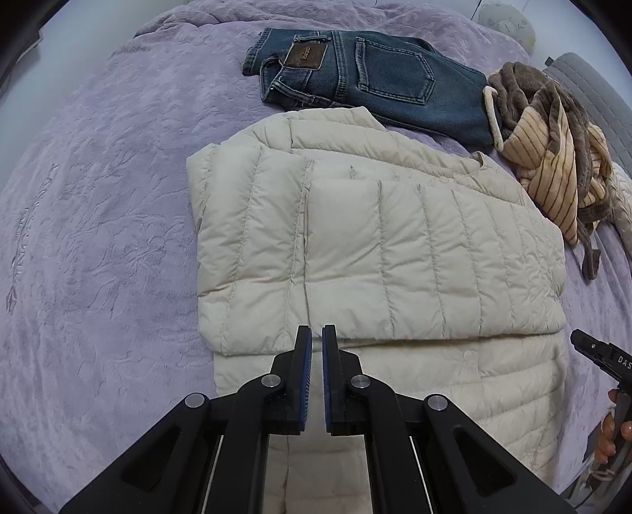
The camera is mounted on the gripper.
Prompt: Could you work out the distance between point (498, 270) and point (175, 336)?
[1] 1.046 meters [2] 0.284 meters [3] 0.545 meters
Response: [2]

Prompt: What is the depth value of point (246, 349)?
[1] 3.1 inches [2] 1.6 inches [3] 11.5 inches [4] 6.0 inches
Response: [4]

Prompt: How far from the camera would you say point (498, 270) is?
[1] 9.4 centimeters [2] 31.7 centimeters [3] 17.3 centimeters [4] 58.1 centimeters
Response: [3]

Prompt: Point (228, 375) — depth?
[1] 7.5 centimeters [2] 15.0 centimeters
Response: [2]

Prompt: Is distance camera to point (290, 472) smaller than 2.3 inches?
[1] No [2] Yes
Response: [1]

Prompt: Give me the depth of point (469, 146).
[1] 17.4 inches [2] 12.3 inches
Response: [2]

